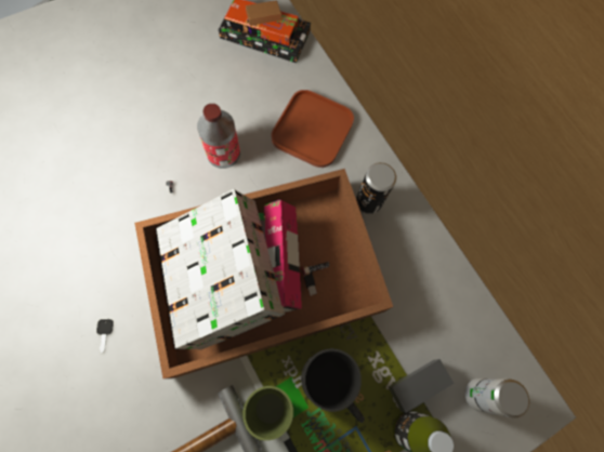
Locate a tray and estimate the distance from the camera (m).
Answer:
[312, 128], 0.984 m

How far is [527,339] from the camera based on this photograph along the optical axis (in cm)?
177.6

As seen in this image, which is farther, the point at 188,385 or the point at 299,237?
the point at 299,237

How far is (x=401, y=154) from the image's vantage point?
197.0cm

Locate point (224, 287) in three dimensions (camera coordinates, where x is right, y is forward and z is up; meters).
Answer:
(-0.117, 0.754, -0.092)

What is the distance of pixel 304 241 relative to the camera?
3.003ft

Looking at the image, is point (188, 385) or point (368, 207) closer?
point (188, 385)

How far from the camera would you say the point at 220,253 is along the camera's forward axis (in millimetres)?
773

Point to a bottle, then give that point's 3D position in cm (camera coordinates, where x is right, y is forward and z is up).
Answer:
(423,436), at (17.0, 69.3, -29.1)

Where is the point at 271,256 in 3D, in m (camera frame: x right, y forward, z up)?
(-0.050, 0.810, -0.050)

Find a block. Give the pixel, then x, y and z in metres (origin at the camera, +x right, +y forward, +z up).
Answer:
(420, 385), at (0.196, 0.816, -0.261)

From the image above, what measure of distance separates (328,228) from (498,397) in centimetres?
39.7

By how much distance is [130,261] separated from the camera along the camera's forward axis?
89.8cm

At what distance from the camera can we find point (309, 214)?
0.931 m

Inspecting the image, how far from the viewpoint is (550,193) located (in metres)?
1.943

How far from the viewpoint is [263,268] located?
2.525ft

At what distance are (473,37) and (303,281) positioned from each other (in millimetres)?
1775

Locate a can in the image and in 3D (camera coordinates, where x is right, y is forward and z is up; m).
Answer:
(376, 187), at (0.125, 0.812, 0.065)

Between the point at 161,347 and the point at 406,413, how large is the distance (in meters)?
0.408

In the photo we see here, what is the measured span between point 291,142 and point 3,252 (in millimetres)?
561
